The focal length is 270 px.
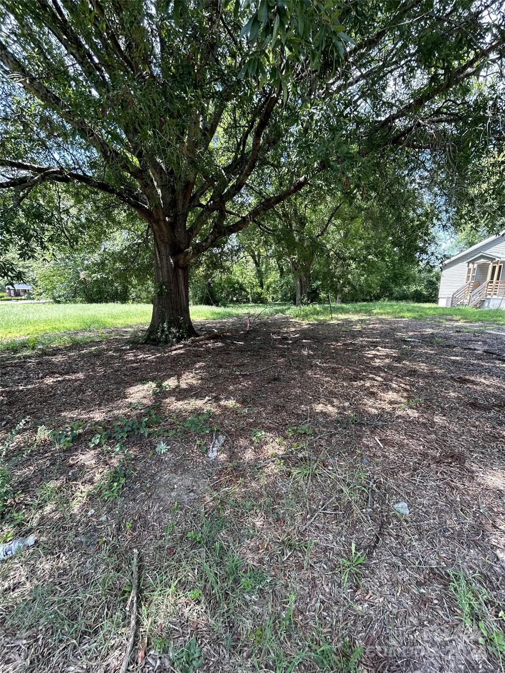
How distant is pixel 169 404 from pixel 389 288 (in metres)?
27.7

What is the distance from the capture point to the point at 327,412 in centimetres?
252

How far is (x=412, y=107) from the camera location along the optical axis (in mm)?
3201

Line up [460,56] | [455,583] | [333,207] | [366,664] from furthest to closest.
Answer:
[333,207] > [460,56] > [455,583] > [366,664]

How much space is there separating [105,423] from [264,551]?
5.58 ft

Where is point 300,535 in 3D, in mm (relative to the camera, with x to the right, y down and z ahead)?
(262, 1076, 1457)

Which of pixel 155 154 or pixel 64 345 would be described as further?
pixel 64 345

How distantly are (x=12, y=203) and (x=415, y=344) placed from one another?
7433 millimetres

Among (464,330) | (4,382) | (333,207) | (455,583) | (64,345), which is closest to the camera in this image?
(455,583)

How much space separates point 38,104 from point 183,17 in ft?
7.33

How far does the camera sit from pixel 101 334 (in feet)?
22.1

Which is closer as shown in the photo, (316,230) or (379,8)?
(379,8)

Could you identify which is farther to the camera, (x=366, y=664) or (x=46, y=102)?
(x=46, y=102)

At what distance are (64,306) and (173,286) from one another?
43.9 ft

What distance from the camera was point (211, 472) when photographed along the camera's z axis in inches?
71.8

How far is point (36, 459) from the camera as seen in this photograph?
75.8 inches

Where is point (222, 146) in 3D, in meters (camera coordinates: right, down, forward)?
(-0.62, -3.88, 5.51)

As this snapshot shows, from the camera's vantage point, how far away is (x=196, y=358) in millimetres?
4273

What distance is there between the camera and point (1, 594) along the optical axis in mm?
1192

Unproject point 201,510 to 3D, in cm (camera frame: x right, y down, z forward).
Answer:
(-29, 101, 156)

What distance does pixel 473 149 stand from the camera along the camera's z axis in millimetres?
3227

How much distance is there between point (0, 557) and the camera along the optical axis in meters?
1.33

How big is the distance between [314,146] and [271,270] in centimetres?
1891
